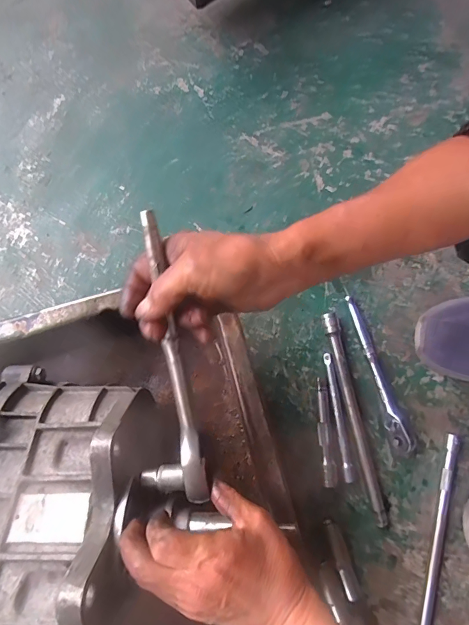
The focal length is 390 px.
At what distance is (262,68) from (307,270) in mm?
443

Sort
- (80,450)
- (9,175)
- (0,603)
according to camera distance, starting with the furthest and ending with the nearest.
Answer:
(9,175), (80,450), (0,603)

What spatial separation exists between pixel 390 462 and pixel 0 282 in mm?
547

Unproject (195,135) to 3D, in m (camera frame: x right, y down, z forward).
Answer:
(-0.056, -0.251, 0.556)

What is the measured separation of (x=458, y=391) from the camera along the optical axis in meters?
0.486

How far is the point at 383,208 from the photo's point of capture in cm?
28.2

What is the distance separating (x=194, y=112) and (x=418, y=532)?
2.031 ft

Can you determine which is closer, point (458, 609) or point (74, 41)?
point (458, 609)

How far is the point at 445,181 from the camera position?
0.273 metres

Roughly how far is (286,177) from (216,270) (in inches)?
13.33

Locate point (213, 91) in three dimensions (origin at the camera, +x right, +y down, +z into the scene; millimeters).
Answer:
(-30, -320, 569)

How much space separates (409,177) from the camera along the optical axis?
0.285 m

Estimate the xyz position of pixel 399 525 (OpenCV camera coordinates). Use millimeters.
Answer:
(192, 249, 458)

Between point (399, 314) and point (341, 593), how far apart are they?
33.0cm

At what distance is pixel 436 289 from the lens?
511mm

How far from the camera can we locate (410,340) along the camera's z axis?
0.499m

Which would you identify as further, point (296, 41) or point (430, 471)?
point (296, 41)

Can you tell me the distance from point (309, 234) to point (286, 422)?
0.285 m

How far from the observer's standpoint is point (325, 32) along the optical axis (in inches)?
22.69

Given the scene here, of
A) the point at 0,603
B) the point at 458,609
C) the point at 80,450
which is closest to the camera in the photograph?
the point at 0,603

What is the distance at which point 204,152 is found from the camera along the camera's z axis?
55.2 cm

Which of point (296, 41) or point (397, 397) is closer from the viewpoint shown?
point (397, 397)

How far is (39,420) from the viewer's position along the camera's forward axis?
34.9 cm
